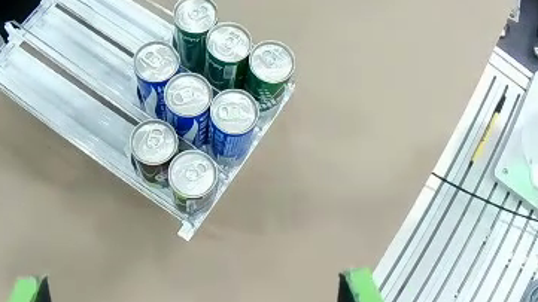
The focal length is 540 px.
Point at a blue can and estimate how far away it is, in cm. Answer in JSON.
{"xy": [234, 112], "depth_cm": 56.4}
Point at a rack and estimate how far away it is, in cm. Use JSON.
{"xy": [63, 67], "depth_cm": 73.3}
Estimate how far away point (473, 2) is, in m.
0.783
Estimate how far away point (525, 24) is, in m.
1.784
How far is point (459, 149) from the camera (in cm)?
83.9
